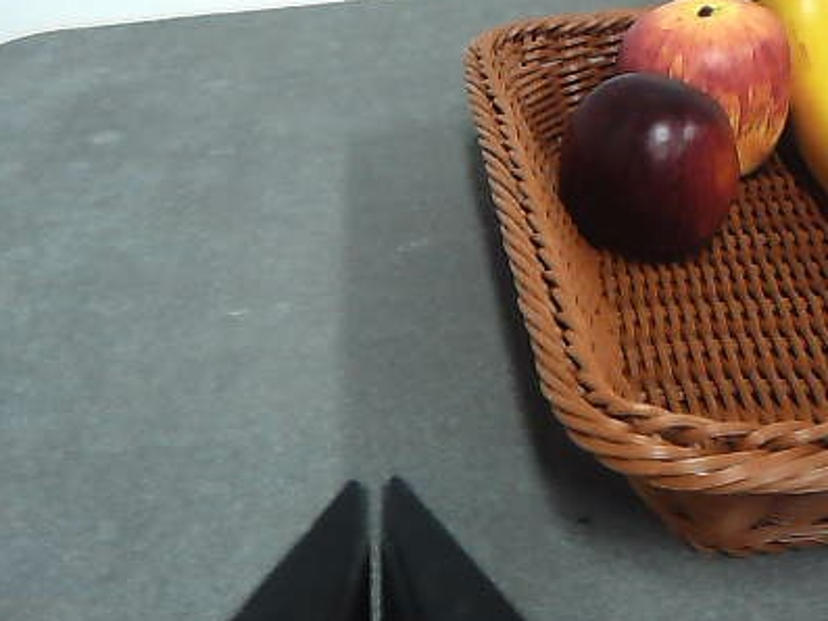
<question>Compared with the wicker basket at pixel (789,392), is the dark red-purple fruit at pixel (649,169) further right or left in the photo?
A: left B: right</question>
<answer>A</answer>
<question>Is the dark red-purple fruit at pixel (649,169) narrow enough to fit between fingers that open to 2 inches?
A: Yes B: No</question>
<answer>B</answer>
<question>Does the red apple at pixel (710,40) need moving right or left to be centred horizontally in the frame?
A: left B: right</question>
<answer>A</answer>
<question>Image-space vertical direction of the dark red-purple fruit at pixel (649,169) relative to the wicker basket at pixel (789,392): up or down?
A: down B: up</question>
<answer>B</answer>
